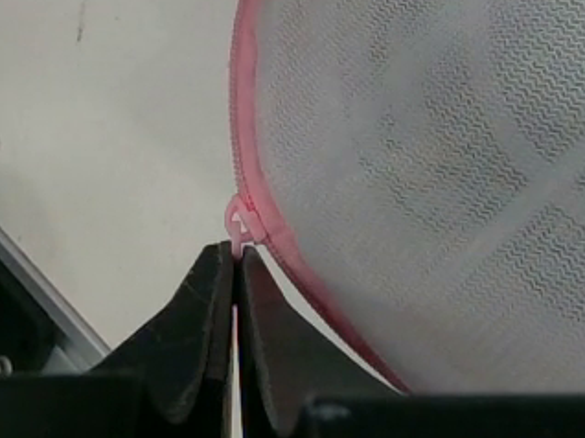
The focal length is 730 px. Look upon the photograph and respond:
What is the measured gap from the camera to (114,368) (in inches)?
3.44

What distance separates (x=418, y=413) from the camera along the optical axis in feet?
0.115

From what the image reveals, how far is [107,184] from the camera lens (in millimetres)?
347

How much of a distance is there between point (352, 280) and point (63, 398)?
0.113 m

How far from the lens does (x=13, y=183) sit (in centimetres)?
38.1

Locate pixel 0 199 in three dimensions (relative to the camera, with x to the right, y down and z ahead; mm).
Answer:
(-160, -10, 387)

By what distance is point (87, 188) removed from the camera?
0.354m

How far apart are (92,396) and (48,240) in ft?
1.146

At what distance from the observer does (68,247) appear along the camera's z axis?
14.20 inches

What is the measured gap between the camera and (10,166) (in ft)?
1.258

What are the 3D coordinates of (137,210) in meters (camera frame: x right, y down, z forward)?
(-0.073, -0.004, 0.338)

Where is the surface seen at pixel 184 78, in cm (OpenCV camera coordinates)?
(-4.9, -6.4, 32.4)

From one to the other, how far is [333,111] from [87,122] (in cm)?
24.2

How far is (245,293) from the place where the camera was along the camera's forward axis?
123 millimetres

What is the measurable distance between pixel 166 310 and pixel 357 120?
0.053 meters

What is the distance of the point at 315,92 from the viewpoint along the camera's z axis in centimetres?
14.2
